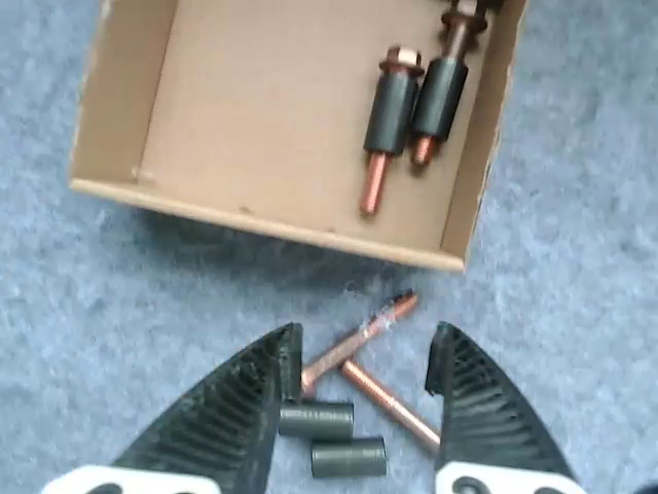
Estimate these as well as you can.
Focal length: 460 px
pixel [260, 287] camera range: 0.225 m
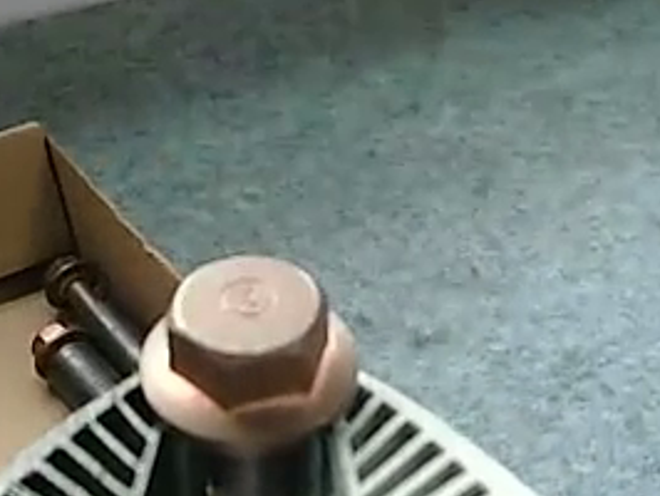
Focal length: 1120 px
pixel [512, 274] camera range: 0.439 m
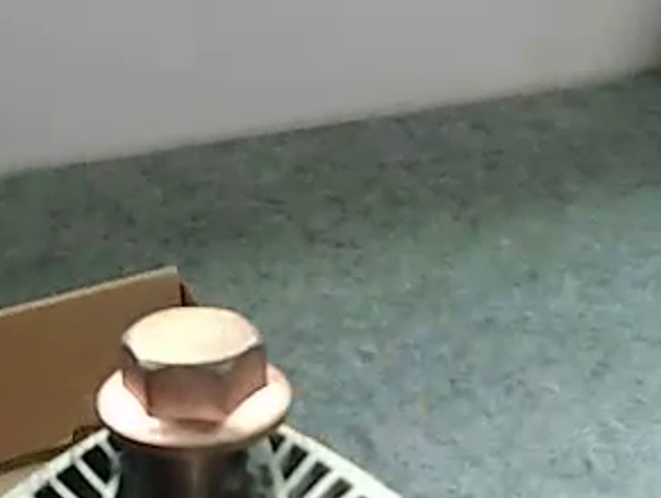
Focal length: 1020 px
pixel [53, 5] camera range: 0.457 m
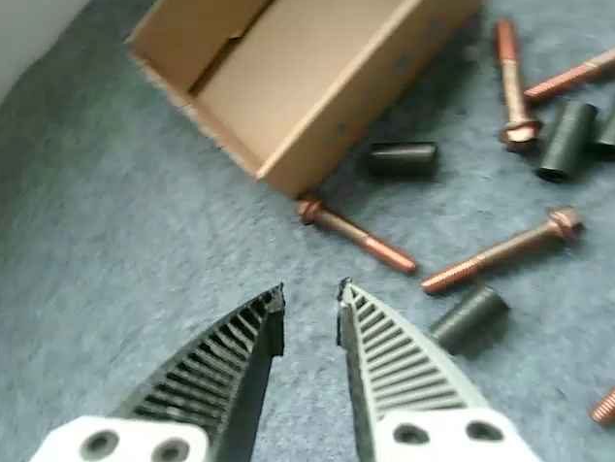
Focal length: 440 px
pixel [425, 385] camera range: 0.088 m
